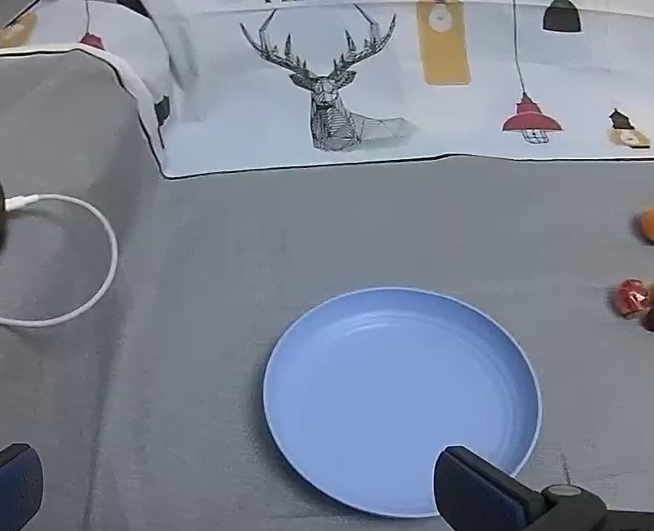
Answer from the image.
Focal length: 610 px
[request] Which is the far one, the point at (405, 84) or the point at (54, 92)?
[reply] point at (405, 84)
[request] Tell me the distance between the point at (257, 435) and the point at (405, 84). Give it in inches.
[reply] 19.0
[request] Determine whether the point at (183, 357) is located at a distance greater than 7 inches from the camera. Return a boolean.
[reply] True
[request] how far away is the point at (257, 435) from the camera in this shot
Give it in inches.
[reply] 16.2
